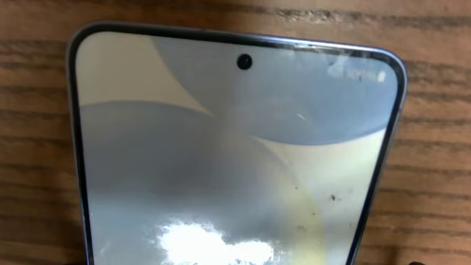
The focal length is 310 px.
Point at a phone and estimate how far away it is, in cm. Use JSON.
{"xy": [235, 123], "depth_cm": 7.8}
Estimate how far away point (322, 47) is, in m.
0.07
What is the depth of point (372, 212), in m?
0.09
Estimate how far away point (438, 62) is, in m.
0.08
